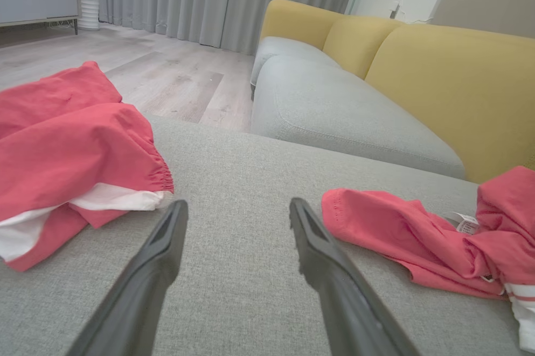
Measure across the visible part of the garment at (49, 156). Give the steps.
Physical size: about 12.7 cm
Endpoints: (16, 87), (83, 227)
Size in pixels = sqrt((83 - 16)^2 + (227 - 87)^2) = 155 px
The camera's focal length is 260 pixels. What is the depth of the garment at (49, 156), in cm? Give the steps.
Distance = focal length * physical size / size in pixels = 260 * 12.7 / 155 = 21.3 cm
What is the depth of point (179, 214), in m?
0.097
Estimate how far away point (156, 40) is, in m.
3.086
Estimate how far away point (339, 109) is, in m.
0.747
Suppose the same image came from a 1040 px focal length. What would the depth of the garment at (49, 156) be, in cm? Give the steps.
Distance = focal length * physical size / size in pixels = 1040 * 12.7 / 155 = 85.2 cm
